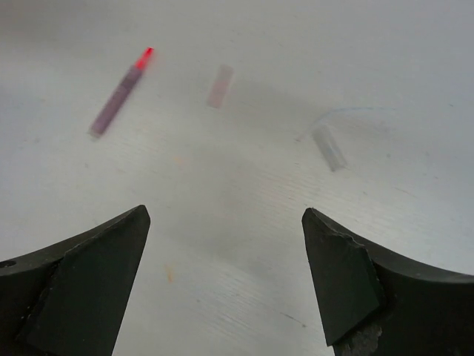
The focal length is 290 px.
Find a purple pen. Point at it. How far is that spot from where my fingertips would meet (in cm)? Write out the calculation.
Where the fingertips would meet: pixel (224, 214), depth ≈ 14.9 cm
Purple pen: pixel (132, 77), depth ≈ 28.7 cm
Forward = object depth - fingertip depth = 28.7 - 14.9 = 13.8 cm
Right of the fingertips ≈ -9.8 cm
Down from the fingertips ≈ -12.1 cm
Total distance = √(forward² + right² + down²) = √(13.8² + (-9.8)² + (-12.1)²) = 20.8 cm
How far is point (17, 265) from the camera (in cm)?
7.4
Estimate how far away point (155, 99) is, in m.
0.29
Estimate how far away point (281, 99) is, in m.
0.27
